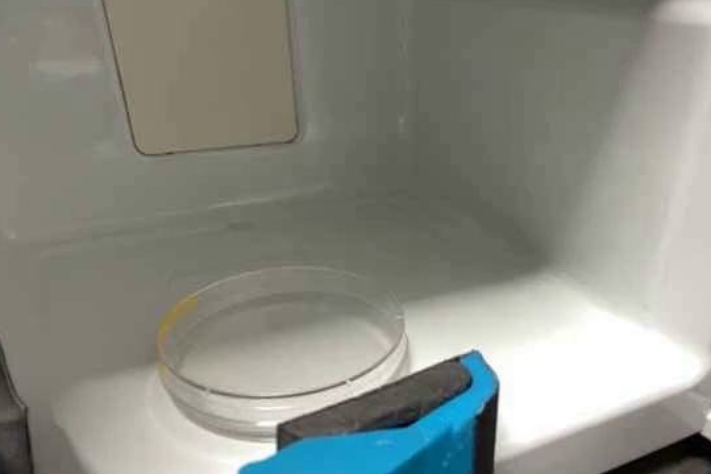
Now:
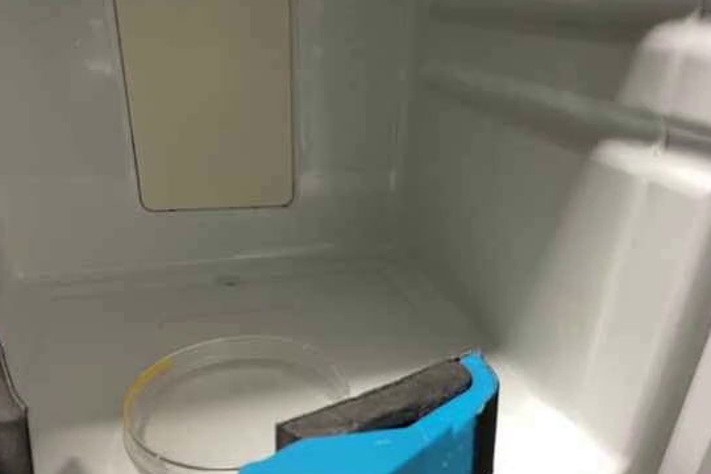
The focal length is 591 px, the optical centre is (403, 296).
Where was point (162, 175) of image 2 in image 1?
[158, 113]
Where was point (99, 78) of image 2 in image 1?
[80, 4]
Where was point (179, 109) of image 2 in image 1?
[170, 36]
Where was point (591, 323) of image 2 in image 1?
[662, 212]
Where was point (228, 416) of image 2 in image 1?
[269, 351]
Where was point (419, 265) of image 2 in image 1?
[440, 194]
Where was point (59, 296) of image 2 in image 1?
[61, 253]
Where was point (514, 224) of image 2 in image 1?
[555, 123]
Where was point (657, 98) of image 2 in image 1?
out of view
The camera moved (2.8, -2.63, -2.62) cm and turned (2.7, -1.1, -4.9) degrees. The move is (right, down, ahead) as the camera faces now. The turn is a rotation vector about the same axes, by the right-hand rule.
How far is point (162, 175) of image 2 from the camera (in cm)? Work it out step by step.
Match in image 1: (158, 113)
Lens distortion: small
Corrected for the turn = (158, 113) rotated by (-2.7, 1.1, 4.9) degrees = (189, 125)
Disparity in y = 125 - 175 = -50 px
Pixels from centre = 125 - 296 = -171 px
Depth = (focal length * move down - pixels from centre * move ahead) / disparity = (591 * (-2.63) - (-171) * (-2.62)) / (-50) = (-1554.33 - 448.02) / (-50) = -2002.35 / (-50) = 40.0 cm
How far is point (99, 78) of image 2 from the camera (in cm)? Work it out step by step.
Match in image 1: (80, 4)
Lens distortion: small
Corrected for the turn = (80, 4) rotated by (-2.7, 1.1, 4.9) degrees = (126, 16)
Disparity in y = 16 - 78 = -62 px
Pixels from centre = 16 - 296 = -280 px
Depth = (focal length * move down - pixels from centre * move ahead) / disparity = (591 * (-2.63) - (-280) * (-2.62)) / (-62) = (-1554.33 - 733.6) / (-62) = -2287.93 / (-62) = 36.9 cm
